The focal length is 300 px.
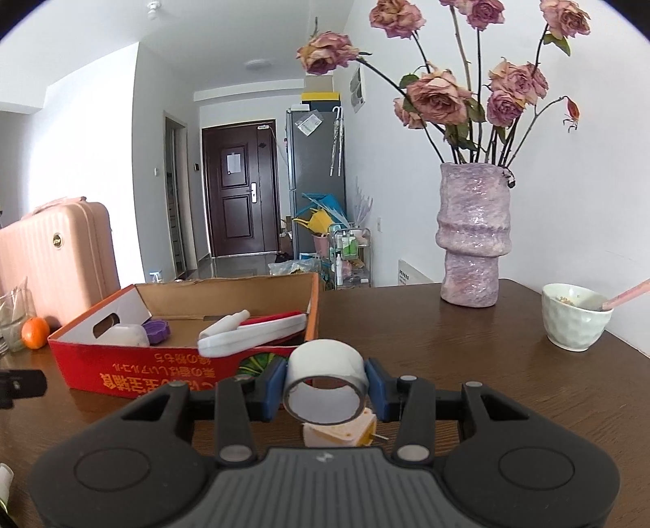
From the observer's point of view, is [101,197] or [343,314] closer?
[343,314]

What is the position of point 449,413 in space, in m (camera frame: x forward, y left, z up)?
(0.088, -0.041, -0.039)

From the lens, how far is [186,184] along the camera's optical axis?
356.6cm

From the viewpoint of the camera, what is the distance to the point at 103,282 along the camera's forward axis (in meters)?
0.475

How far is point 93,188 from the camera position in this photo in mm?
2118

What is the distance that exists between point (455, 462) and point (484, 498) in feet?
0.039

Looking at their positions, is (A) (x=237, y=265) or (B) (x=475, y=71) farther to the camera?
(A) (x=237, y=265)

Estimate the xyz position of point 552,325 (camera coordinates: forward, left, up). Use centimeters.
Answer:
(32.6, -30.7, -4.4)

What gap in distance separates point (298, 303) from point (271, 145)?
14.669 feet

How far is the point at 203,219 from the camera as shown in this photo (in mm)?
4288

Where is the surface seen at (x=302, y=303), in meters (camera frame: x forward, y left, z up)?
(0.472, 0.038, -0.016)

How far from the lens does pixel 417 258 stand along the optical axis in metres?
1.279

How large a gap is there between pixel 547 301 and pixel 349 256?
166.5 cm

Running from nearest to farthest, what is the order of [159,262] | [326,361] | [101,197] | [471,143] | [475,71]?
[326,361] → [471,143] → [475,71] → [101,197] → [159,262]

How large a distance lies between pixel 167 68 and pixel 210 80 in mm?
820

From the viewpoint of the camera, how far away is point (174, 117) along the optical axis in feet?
9.847

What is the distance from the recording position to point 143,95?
2.108 meters

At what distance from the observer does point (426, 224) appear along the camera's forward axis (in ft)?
3.778

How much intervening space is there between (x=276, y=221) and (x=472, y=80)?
419.1cm

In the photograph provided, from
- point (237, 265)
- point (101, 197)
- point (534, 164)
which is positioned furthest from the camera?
point (237, 265)

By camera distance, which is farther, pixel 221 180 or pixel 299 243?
pixel 221 180

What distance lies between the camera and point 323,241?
8.422ft

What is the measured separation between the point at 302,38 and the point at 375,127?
1.894 m
